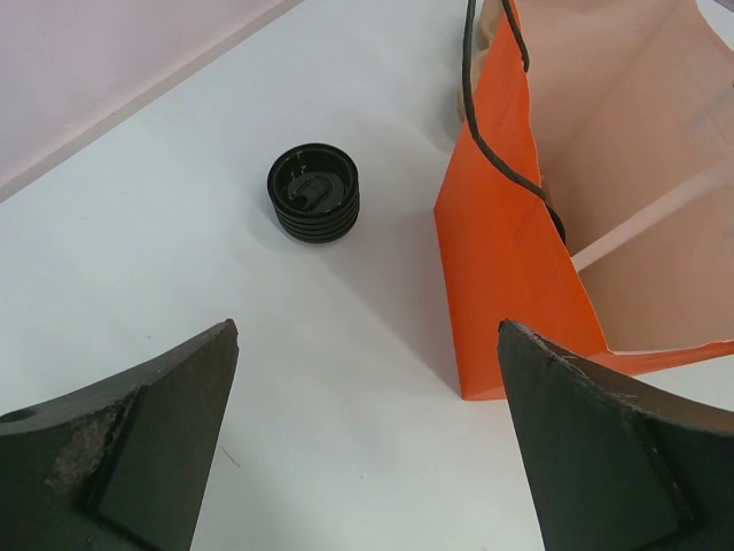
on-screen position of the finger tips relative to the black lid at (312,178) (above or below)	below
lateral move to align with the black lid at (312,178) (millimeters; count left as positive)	+58
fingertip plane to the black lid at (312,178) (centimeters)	29.6
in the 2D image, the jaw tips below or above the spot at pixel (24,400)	above
